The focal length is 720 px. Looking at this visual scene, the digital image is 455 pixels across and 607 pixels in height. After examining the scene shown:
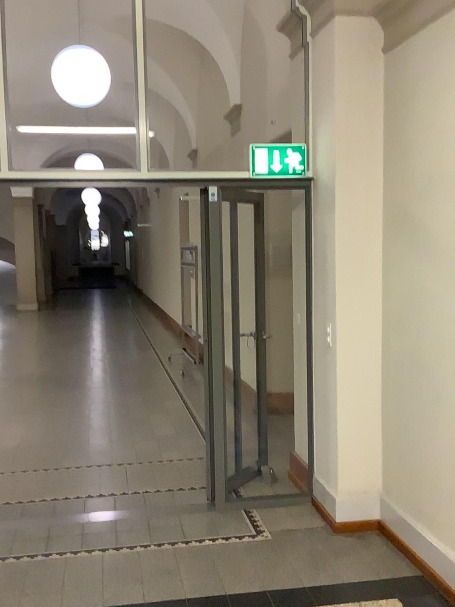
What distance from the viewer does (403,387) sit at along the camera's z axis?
4.03 m

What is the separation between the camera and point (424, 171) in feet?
12.1

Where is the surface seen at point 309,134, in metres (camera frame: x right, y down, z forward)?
(0.50, -1.04, 4.40)

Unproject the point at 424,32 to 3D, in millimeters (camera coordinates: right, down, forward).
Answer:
(987, -1356, 3599)

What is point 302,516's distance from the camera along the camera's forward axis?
14.9 ft

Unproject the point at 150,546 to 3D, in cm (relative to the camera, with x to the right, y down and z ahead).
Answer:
(-44, 139, 410)

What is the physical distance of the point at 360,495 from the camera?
171 inches

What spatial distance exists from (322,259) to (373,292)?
37 centimetres

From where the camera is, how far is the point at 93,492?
16.2 ft

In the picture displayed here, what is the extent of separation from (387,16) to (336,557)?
2.98 m

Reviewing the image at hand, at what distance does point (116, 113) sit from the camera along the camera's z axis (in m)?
4.51

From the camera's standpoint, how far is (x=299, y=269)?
465cm

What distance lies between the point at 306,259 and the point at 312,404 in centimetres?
91

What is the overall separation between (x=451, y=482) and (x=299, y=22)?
3103 mm

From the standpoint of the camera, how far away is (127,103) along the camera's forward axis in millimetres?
4474

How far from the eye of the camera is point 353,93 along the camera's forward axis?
4119 mm
